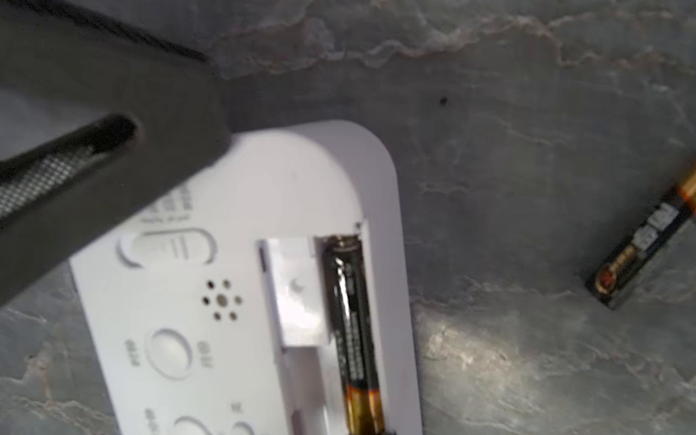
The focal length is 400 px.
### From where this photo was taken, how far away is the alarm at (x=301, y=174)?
Approximately 0.081 metres.

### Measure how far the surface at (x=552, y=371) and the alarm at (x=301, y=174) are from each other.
Approximately 0.099 metres.

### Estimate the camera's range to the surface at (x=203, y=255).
Approximately 0.090 metres.

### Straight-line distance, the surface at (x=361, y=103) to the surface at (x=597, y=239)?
Approximately 0.076 metres.

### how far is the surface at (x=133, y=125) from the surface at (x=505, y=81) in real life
Approximately 0.090 metres.

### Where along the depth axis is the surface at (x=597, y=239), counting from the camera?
Approximately 0.111 metres.

